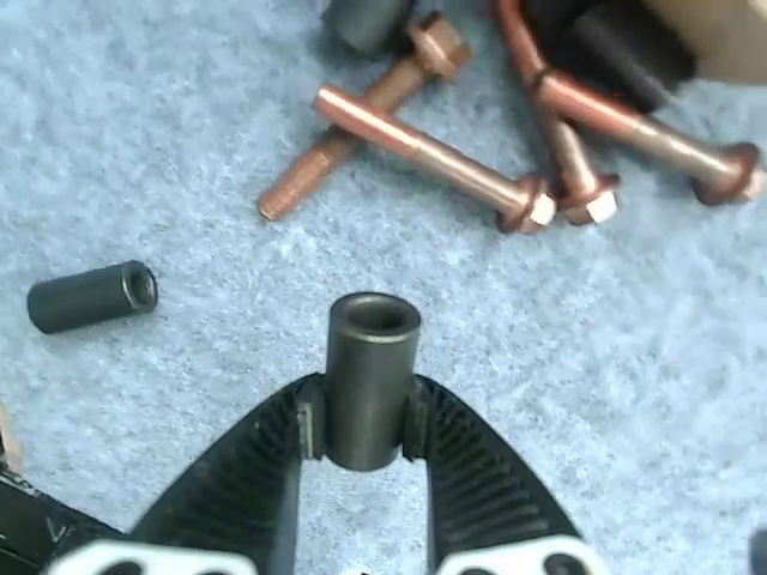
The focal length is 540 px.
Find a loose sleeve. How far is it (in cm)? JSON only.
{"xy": [95, 296], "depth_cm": 16.4}
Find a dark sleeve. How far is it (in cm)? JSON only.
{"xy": [373, 373], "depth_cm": 10.5}
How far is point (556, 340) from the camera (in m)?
0.188
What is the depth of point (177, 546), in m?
0.076
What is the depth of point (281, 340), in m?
0.188
